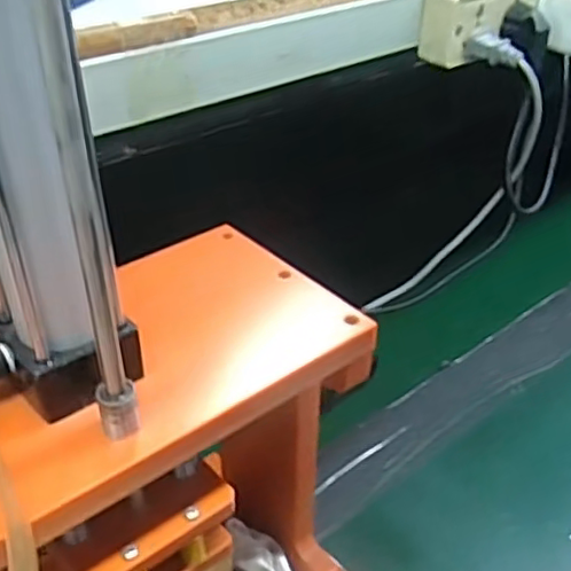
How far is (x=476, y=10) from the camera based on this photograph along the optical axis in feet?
1.77

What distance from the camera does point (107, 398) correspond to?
26.5 cm

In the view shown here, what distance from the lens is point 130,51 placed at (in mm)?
404

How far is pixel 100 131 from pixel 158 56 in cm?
5.5

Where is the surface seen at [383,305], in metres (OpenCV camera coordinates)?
(0.087, 0.018, 0.628)

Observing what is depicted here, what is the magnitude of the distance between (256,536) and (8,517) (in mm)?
261

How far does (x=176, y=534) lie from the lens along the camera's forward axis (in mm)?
295

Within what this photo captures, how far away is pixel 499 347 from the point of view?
34.38 inches

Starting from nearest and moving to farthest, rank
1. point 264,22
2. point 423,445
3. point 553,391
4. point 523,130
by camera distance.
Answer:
point 264,22 < point 523,130 < point 423,445 < point 553,391

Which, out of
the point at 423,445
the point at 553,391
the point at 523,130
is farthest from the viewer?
the point at 553,391

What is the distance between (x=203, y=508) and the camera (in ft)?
0.99

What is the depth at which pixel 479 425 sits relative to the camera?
0.76m

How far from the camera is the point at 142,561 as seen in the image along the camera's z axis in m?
0.29

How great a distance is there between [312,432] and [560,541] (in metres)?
0.37

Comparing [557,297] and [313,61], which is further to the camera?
[557,297]

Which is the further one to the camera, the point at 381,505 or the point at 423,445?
the point at 423,445

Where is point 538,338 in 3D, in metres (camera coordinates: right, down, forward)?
(0.320, 0.068, 0.888)

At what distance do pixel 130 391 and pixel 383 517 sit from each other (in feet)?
1.47

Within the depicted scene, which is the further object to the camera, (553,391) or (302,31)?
(553,391)

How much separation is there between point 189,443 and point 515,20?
17.66 inches

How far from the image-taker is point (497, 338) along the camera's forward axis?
896mm

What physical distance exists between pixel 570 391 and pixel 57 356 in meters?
0.69

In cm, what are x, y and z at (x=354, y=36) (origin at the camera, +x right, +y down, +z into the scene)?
(5.0, -17.9, 52.0)
